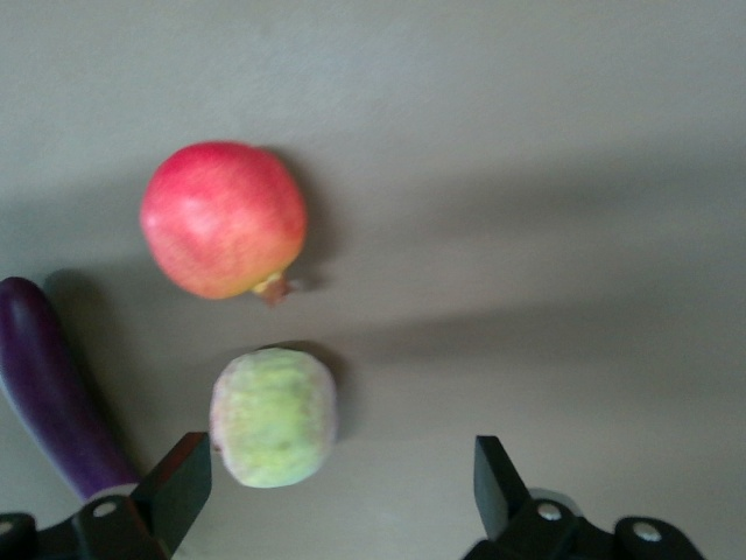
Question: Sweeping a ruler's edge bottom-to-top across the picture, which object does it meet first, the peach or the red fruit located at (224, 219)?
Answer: The peach.

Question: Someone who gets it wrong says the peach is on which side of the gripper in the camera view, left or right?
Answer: Right.

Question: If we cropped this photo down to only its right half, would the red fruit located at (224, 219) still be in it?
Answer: No.

